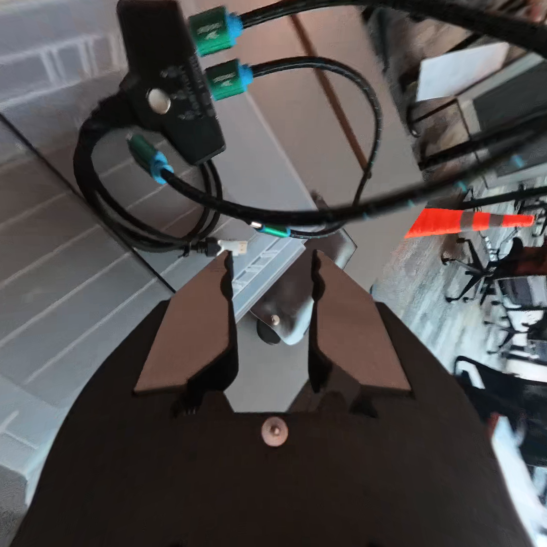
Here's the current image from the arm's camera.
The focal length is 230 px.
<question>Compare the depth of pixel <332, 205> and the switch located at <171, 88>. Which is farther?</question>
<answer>Pixel <332, 205></answer>
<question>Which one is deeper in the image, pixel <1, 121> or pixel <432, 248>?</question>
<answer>Pixel <432, 248></answer>
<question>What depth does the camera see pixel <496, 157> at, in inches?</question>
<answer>Around 2.9 in</answer>
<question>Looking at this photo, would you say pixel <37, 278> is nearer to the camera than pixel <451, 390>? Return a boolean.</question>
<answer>False</answer>
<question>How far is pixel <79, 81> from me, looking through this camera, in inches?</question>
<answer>Around 6.8 in</answer>
